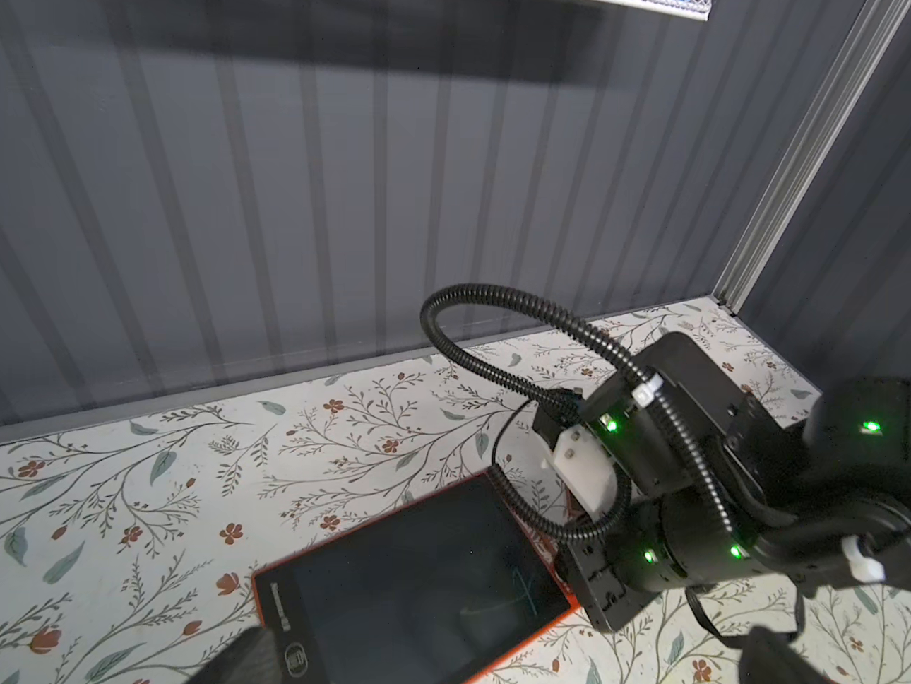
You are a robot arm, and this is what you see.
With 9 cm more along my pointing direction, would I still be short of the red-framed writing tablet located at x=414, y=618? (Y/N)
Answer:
Y
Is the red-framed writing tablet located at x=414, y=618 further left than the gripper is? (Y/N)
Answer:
Y
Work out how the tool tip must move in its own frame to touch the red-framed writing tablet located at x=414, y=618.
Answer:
6.8 cm to the left, then 22.5 cm down, then 18.1 cm forward
